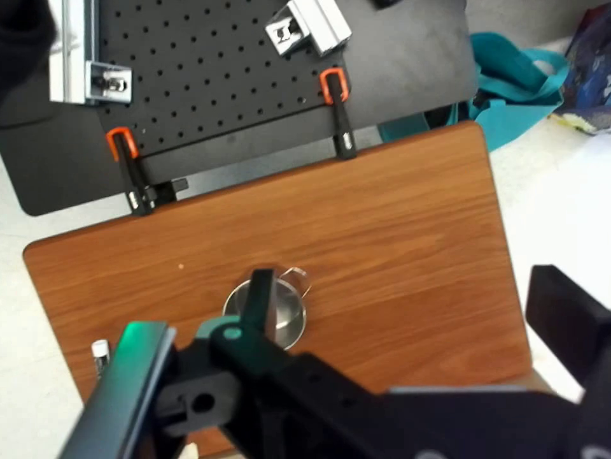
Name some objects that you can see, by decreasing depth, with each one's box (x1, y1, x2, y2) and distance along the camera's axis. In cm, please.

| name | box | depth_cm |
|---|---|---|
| teal bag | [378, 33, 569, 151] | 103.2 |
| small bottle with white cap | [91, 339, 110, 379] | 58.9 |
| metal cup | [223, 267, 311, 349] | 56.5 |
| black and orange clamp | [106, 127, 177, 216] | 55.5 |
| black perforated board | [100, 0, 342, 156] | 55.3 |
| black and orange clamp | [320, 67, 357, 159] | 54.5 |
| silver metal bracket | [48, 0, 133, 105] | 52.8 |
| silver metal bracket | [265, 0, 352, 57] | 51.9 |

